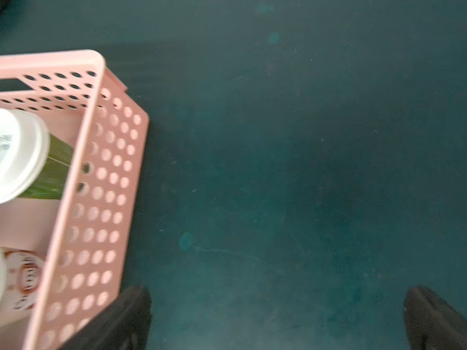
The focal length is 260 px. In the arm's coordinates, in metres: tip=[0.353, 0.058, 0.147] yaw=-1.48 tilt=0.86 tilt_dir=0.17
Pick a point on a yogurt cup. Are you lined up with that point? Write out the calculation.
Yogurt cup: pixel (2, 160)
Where the gripper would land, going straight down: (289, 284)
Error right in the picture ≈ -0.223 m
Error up in the picture ≈ 0.084 m
Picture right, in the arm's axes = (cos(yaw), sin(yaw)) = (cos(-1.48), sin(-1.48)) = (0.091, -0.996)
Picture up, in the arm's axes = (-sin(yaw), cos(yaw)) = (0.996, 0.091)
Move = error right × picture right + error up × picture up = -0.223 × (0.091, -0.996) + 0.084 × (0.996, 0.091) = (0.063, 0.230) m
New position = tip + move = (0.353, 0.058) + (0.063, 0.230) = (0.416, 0.288) m
Length of the move = √(0.063² + 0.230²) = 0.238 m
Lined up (within 0.02 m)? 0.238 ≥ 0.02, so no
